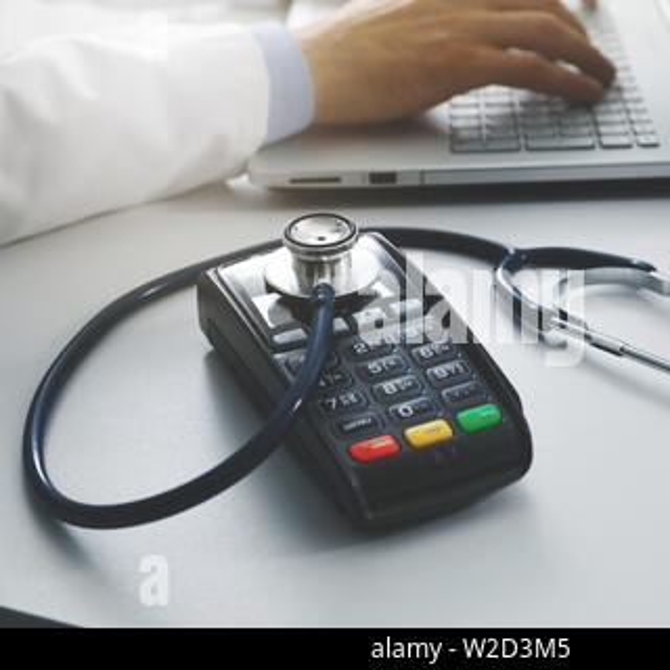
From the viewpoint of this photo, the black terminal body is 62.1 cm away.
Lengthwise, the black terminal body comes in at around 15.4 cm.
The photo places the laptop keyboard at a depth of 86.5 cm.
Seen from the camera, the stethoscope chest piece lies at a depth of 64.7 cm.
A straight line from the stethoscope chest piece near column 321, row 258 to the laptop keyboard near column 553, row 116 would be 26.3 cm long.
A gripper closing on the stethoscope chest piece needs an opening of about 4.8 cm.
